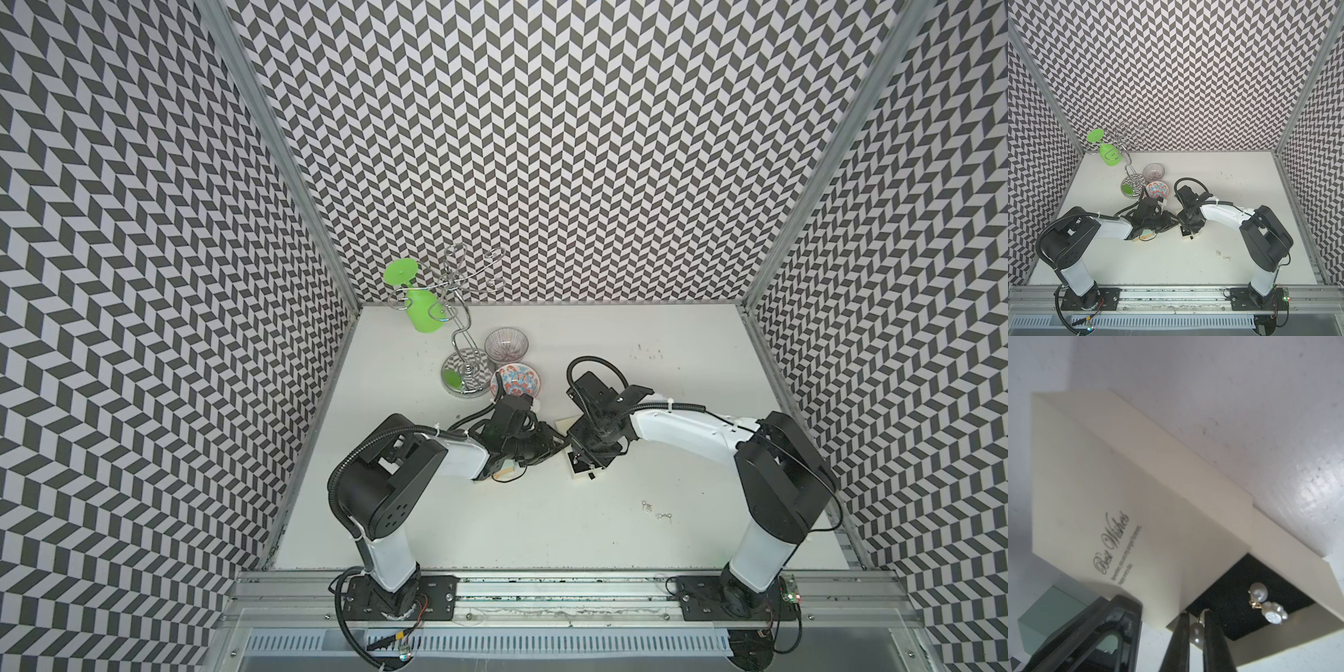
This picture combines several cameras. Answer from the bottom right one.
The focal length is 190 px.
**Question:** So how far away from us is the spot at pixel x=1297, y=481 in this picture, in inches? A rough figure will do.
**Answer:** 3 in.

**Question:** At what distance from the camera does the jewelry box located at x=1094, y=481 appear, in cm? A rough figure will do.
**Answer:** 7 cm.

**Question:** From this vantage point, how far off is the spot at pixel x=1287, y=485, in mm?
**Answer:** 82 mm.

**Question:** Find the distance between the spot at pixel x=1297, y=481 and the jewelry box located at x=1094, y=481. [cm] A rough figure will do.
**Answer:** 8 cm.

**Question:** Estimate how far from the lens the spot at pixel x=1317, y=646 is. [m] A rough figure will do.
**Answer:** 0.13 m.

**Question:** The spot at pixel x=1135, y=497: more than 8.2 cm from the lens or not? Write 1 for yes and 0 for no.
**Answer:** 0

